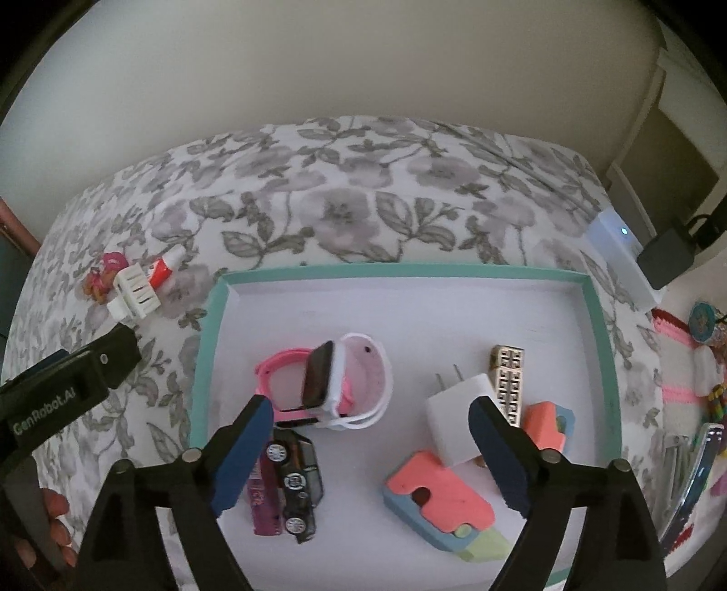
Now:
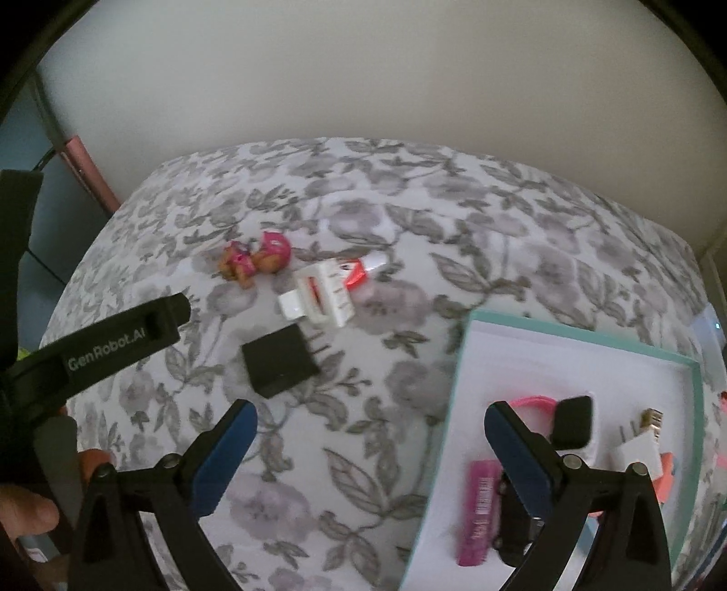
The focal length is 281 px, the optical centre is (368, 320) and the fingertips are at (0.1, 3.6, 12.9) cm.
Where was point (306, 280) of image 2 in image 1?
[118, 287]
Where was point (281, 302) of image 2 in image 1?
[108, 309]
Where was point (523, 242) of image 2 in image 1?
[308, 192]
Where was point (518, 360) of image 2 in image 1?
[285, 314]
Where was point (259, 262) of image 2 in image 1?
[105, 280]
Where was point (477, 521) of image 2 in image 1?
[253, 487]
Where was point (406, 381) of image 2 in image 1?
[193, 353]
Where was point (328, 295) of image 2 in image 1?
[129, 295]
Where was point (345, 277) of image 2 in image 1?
[151, 275]
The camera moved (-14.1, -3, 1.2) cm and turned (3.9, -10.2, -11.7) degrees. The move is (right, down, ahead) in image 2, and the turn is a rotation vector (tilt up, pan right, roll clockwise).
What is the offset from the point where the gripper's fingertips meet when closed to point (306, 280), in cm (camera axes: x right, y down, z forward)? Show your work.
Same point in image 1: (118, 287)
Lens distortion: too large to triangulate
Depth by eye ~ 21.3 cm
Right of the camera ~ -4.9 cm
Down from the camera ~ -3.1 cm
Offset = (right, down, depth) - fingertips = (-4.9, -3.1, 21.3) - (0.1, 3.6, 12.9) = (-5.0, -6.7, 8.4) cm
If I closed now, would that point be between the fingertips? no
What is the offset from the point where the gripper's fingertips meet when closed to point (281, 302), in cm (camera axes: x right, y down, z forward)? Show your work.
Same point in image 1: (108, 309)
Lens distortion: too large to triangulate
Depth by eye ~ 21.6 cm
Right of the camera ~ -7.0 cm
Down from the camera ~ -1.5 cm
Offset = (right, down, depth) - fingertips = (-7.0, -1.5, 21.6) - (0.1, 3.6, 12.9) = (-7.1, -5.1, 8.7) cm
If I closed now, would that point be between the fingertips? no
